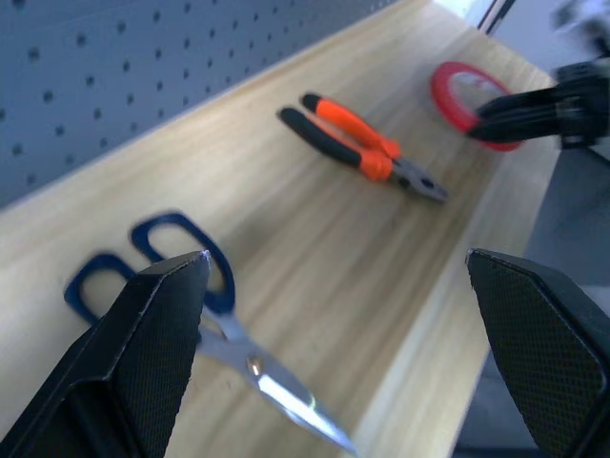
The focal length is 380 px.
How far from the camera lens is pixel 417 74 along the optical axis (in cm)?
43.5

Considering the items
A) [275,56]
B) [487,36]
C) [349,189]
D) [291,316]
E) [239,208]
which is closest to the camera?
[291,316]

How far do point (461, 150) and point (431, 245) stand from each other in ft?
0.441

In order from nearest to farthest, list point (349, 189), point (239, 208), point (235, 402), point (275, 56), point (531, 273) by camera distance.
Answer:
1. point (531, 273)
2. point (235, 402)
3. point (239, 208)
4. point (349, 189)
5. point (275, 56)

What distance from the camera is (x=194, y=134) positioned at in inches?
11.81

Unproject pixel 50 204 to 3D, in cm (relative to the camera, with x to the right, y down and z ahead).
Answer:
(-16.0, -1.7, 23.7)

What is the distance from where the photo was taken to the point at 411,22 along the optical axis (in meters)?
0.503

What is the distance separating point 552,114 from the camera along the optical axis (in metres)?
0.308

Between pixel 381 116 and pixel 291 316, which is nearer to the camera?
pixel 291 316

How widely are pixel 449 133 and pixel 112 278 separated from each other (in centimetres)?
33.9

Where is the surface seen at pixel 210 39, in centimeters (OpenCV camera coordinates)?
(-6.8, -14.0, 27.3)

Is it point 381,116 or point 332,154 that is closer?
point 332,154

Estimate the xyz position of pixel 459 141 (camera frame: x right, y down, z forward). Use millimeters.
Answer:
(162, -93, 386)

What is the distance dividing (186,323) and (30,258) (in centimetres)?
18.5

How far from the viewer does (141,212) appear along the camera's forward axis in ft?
0.823

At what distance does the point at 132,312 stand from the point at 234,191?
0.217 m

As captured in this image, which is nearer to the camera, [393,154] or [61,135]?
[61,135]

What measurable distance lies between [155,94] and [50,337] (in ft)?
0.556

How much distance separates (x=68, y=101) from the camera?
0.216 meters

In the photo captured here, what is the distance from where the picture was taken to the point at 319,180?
12.10 inches

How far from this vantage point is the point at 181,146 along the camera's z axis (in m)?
0.289

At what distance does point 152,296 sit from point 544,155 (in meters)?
0.472

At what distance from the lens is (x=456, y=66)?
450mm
